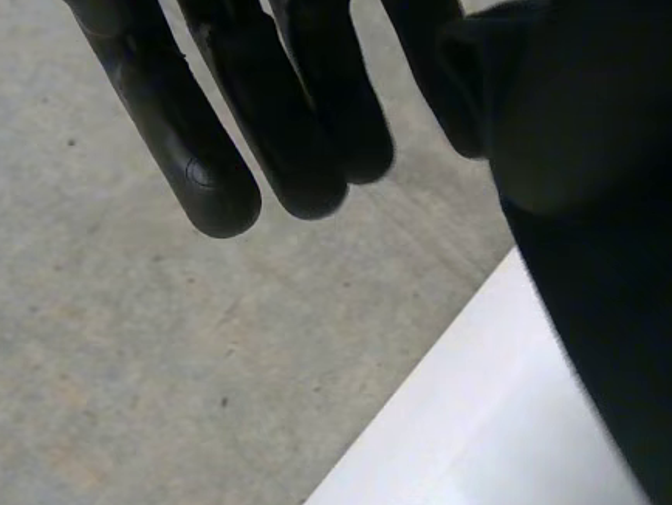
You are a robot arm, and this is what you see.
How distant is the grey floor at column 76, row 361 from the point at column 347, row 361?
Around 230 mm.
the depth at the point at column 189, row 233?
Around 542 mm.
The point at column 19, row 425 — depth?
Around 536 mm.
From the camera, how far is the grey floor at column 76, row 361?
Around 538 mm.
